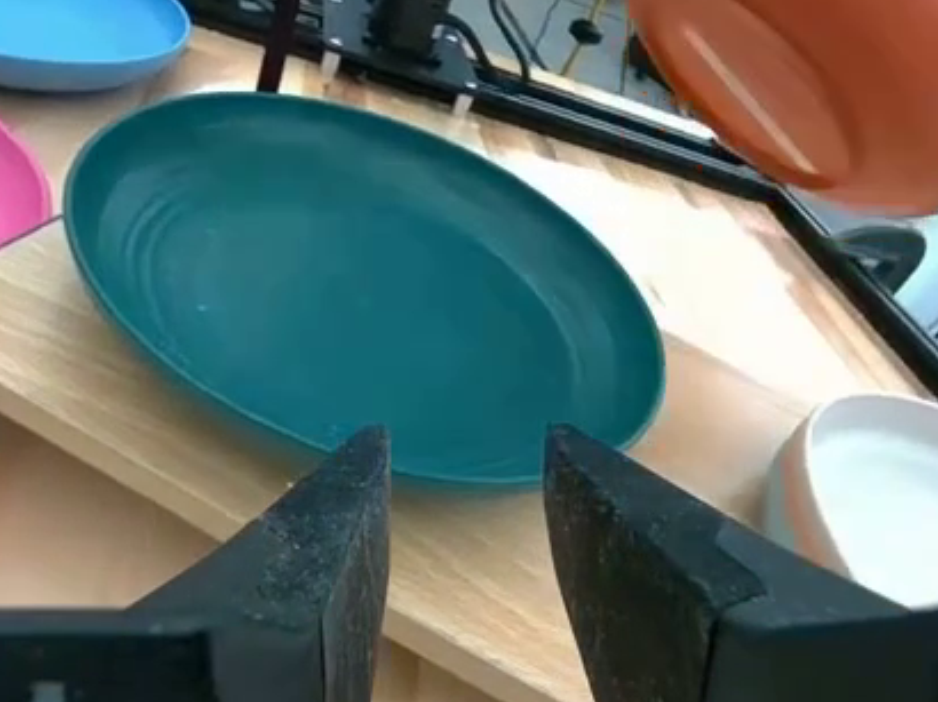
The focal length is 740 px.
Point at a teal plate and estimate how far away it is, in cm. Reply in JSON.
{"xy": [367, 277], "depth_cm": 28.5}
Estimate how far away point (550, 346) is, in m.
0.288
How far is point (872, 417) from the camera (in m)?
0.295
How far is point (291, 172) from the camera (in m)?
0.308
